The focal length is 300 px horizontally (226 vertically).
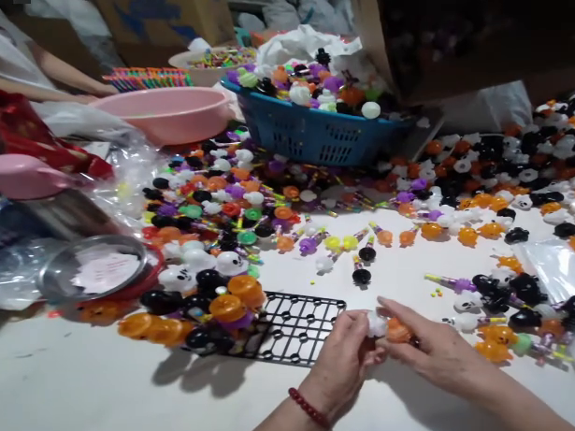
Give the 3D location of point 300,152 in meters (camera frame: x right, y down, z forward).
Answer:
(0.031, -0.160, 0.623)

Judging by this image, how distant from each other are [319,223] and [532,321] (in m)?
0.43

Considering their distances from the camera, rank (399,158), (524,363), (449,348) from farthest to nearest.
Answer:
(399,158) → (524,363) → (449,348)

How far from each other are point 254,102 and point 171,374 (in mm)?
557

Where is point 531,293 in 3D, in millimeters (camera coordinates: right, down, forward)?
(374, 158, 365)

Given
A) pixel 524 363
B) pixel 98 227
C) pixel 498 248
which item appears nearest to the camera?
pixel 524 363

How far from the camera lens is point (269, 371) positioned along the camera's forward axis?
1.226 ft

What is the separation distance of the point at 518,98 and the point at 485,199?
403mm

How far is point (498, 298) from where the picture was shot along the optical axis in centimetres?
36.0

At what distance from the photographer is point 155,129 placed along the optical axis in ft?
3.01

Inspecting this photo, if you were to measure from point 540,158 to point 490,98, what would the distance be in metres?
0.24

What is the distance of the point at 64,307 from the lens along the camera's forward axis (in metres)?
0.52

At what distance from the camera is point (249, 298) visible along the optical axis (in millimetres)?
362

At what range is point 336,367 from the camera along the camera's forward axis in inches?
11.27

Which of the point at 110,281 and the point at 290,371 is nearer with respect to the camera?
the point at 290,371

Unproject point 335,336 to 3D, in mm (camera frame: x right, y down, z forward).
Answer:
(53, 189, 328)

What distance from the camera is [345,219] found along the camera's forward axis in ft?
2.01

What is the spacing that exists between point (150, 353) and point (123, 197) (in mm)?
417

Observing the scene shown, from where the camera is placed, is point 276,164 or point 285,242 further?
point 276,164

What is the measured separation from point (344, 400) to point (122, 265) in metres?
0.43

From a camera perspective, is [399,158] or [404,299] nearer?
[404,299]

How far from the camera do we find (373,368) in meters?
0.33

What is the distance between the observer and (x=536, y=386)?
0.27m
